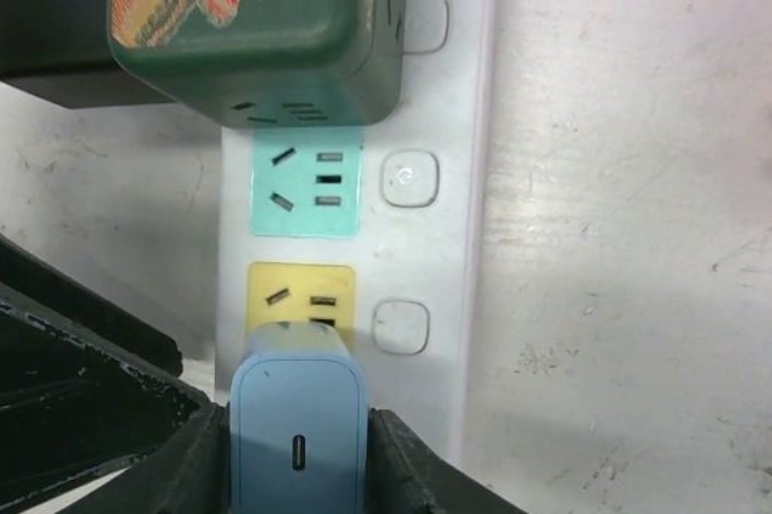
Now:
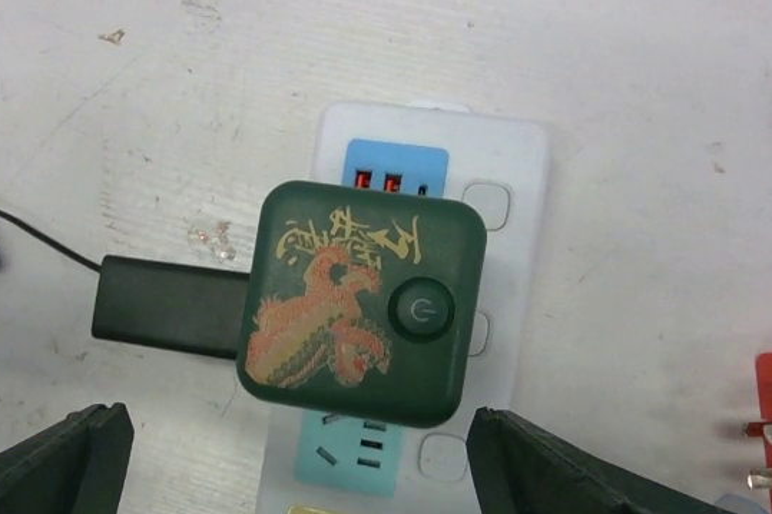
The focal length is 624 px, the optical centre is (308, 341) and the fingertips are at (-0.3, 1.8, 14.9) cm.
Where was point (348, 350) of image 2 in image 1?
out of view
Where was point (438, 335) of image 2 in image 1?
out of view
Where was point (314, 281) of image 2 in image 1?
out of view
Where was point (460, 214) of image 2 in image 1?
out of view
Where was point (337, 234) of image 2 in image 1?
out of view
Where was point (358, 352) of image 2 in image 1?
out of view
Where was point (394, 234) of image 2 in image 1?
out of view
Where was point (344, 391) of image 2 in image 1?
[222, 36]
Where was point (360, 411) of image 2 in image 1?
[250, 66]
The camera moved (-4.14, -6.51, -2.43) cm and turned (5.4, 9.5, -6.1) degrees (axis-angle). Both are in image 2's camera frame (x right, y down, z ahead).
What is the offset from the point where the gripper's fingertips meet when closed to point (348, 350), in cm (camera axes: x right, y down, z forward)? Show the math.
In image 1: out of view, so can't triangulate
Depth by eye: about 15.0 cm
Right of the camera = (x - centre x) * depth / focal length = (348 - 308) * 15.0 / 624 = 1.0 cm
Down from the camera = (y - centre y) * depth / focal length = (350 - 341) * 15.0 / 624 = 0.2 cm
From the fingertips = (right, down, depth) - fingertips = (1.0, 0.2, 15.0) - (-0.3, 1.8, 14.9) = (1.3, -1.6, 0.1) cm
Would closing now pinch that exact spot? maybe
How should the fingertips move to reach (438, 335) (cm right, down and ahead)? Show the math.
In image 1: out of view, so can't triangulate
Depth by eye: about 14.6 cm
Right of the camera = (x - centre x) * depth / focal length = (438 - 308) * 14.6 / 624 = 3.0 cm
Down from the camera = (y - centre y) * depth / focal length = (335 - 341) * 14.6 / 624 = -0.1 cm
From the fingertips = (right, down, depth) - fingertips = (3.0, -0.1, 14.6) - (-0.3, 1.8, 14.9) = (3.3, -1.9, -0.3) cm
Would closing now pinch that exact spot? maybe
